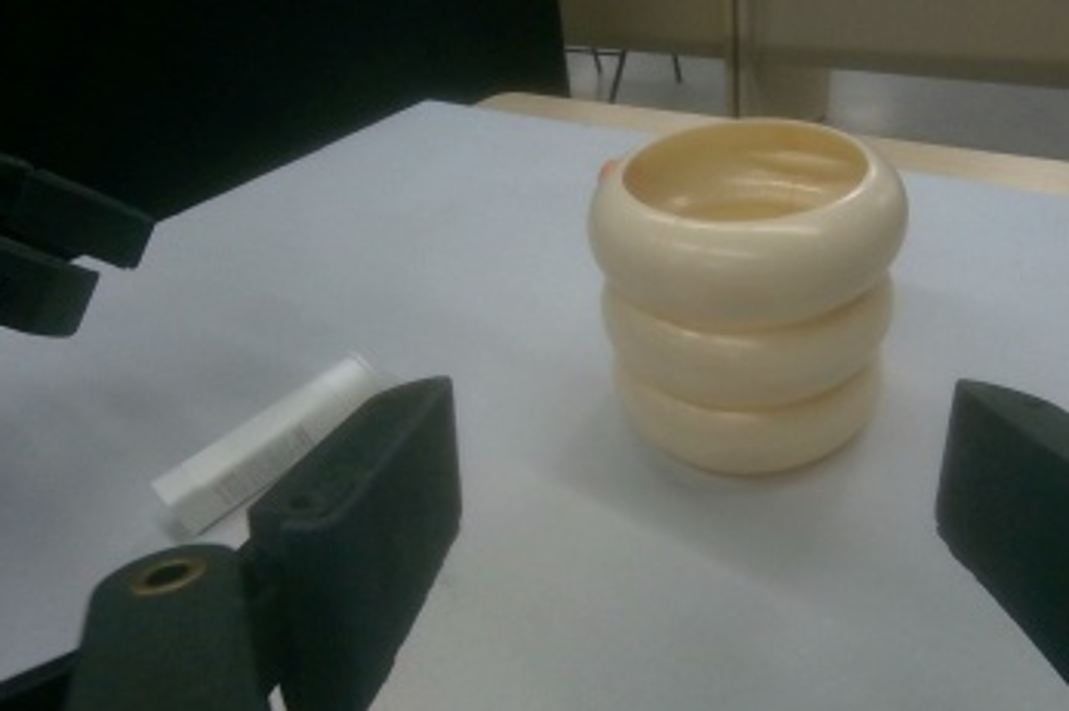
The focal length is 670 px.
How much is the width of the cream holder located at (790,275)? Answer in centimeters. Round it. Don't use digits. Nine centimetres.
